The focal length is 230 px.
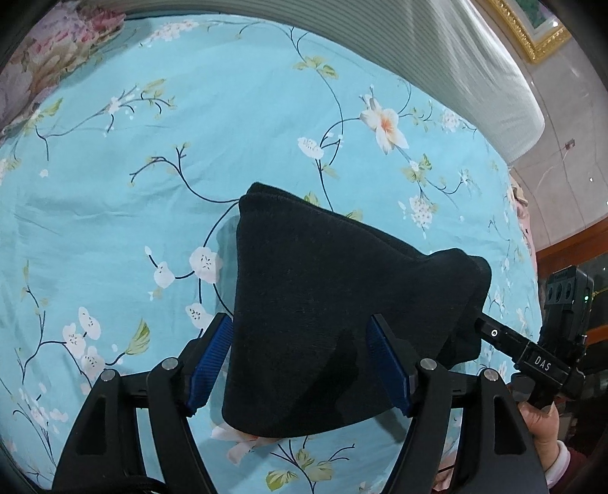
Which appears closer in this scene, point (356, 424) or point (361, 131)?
point (356, 424)

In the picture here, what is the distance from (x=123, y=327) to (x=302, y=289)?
0.14 m

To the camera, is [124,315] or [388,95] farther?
[388,95]

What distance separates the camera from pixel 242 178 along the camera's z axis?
206mm

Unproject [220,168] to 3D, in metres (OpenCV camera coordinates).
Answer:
(-0.075, -0.080, 0.200)

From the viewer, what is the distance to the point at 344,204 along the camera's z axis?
245 mm

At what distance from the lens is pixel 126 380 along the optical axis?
0.199ft

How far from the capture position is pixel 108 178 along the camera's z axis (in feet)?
0.51

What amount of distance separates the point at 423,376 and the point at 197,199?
0.656ft

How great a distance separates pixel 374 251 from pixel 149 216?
18.4cm

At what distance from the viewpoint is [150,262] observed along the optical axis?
0.16 m

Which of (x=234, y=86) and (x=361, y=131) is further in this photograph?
(x=361, y=131)

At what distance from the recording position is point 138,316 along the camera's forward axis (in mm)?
143

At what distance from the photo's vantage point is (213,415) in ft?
0.46

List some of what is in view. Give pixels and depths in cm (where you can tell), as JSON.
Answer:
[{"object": "sheet", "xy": [152, 190], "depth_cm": 17.0}, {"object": "headboard", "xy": [437, 57]}, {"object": "pants", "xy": [323, 304], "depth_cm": 14.9}]

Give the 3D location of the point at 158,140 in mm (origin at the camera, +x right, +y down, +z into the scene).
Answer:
(-141, -113, 182)

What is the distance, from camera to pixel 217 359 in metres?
0.09

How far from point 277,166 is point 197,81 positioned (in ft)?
0.52
